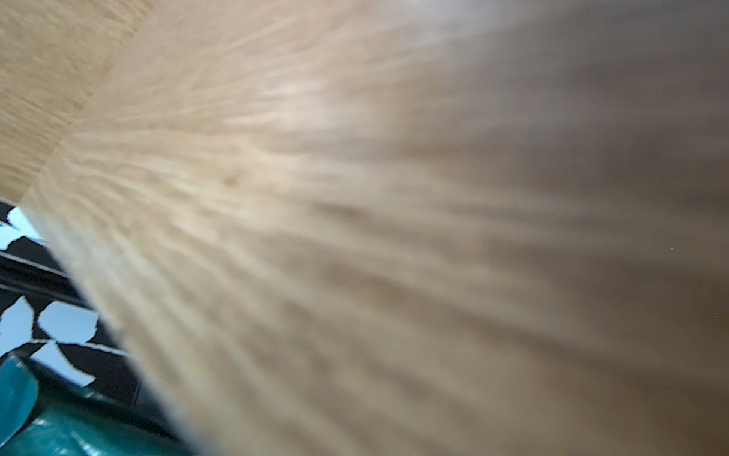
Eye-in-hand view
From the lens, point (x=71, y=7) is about 182 mm away.
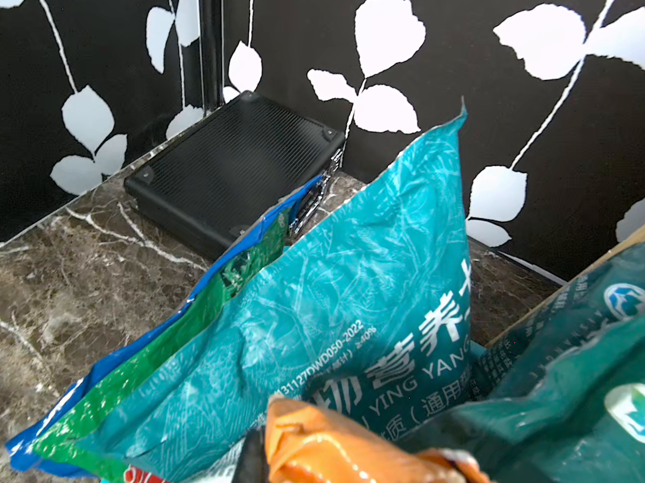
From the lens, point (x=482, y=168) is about 532 mm away.
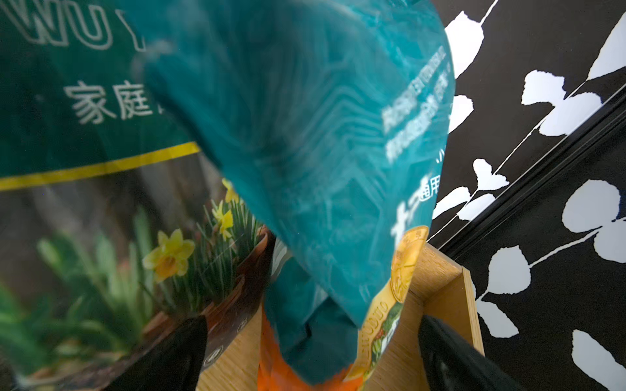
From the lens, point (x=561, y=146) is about 397 mm away.
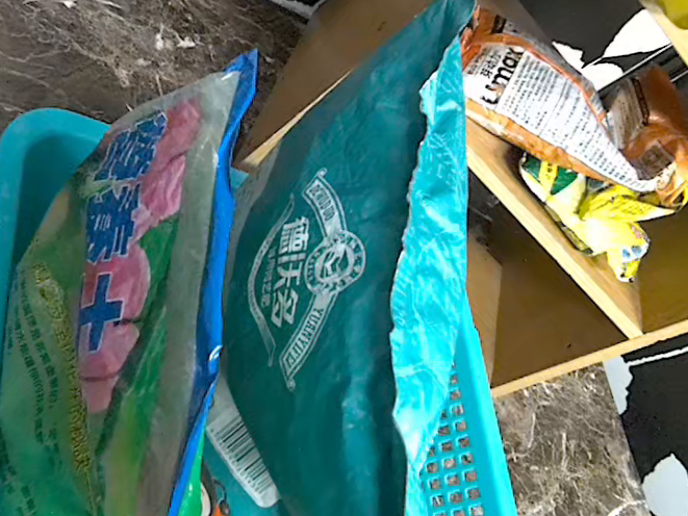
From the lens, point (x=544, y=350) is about 660 mm away.
